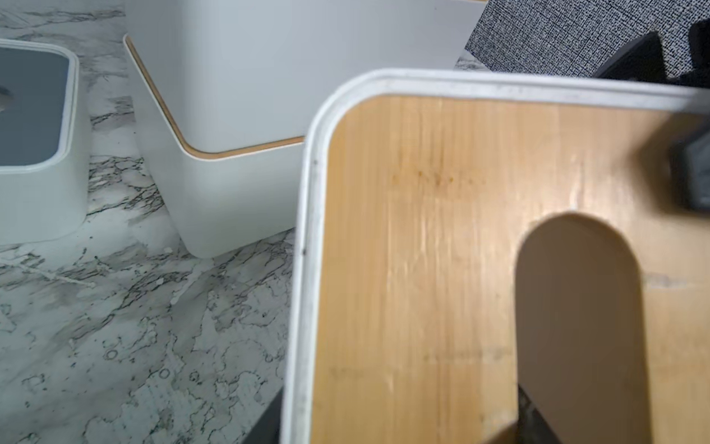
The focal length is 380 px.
How much distance separates the camera from the point at x=644, y=215? (Unit: cm) Format: JSON
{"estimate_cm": 7.6}
If I'm looking through this camera, how far away is the point at x=351, y=266? (Unit: cm) Format: JSON
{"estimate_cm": 7.3}
Compare the depth of the point at x=100, y=171 and the point at x=53, y=89; which is closer to the camera? Format: JSON
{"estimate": "point at x=53, y=89"}
